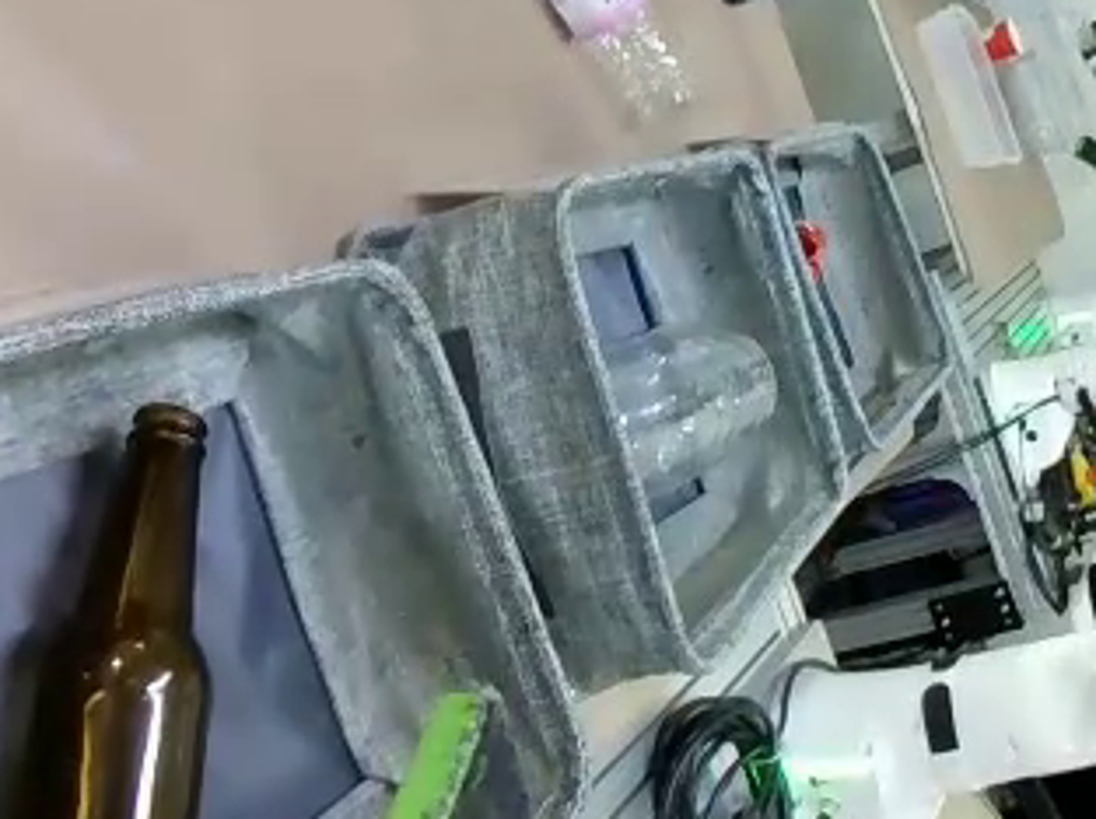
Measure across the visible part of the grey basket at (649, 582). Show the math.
Real span ≈ 20.6 cm
Opposite edges: (555, 187), (683, 671)
Apparent span = √((683 - 555)² + (671 - 187)²) = 501 px
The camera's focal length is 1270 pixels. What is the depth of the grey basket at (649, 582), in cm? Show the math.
Distance = focal length · real span / apparent span = 1270 · 20.6 / 501 = 52.2 cm
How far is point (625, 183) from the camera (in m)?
0.58
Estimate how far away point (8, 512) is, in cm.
36.3
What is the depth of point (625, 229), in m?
0.74
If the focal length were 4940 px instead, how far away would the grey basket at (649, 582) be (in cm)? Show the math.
Distance = focal length · real span / apparent span = 4940 · 20.6 / 501 = 203.1 cm
